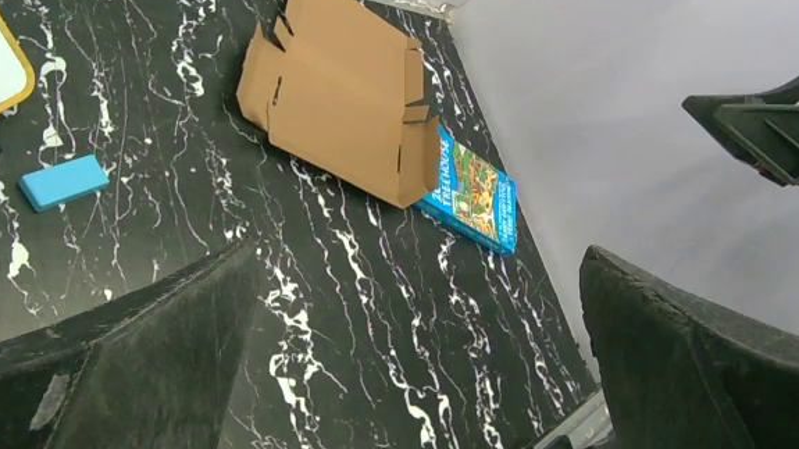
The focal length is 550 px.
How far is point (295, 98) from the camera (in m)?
0.68
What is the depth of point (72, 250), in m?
0.44
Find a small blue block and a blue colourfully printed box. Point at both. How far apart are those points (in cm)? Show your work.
Small blue block: at (75, 178), depth ~ 44.9 cm
Blue colourfully printed box: at (474, 199), depth ~ 81.2 cm
Offset across the image ~ 36.7 cm
Depth offset = 81.2 - 44.9 = 36.3 cm
Distance = sqrt(offset across the image**2 + depth offset**2) = sqrt(36.7**2 + 36.3**2) = 51.6 cm
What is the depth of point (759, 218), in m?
0.76
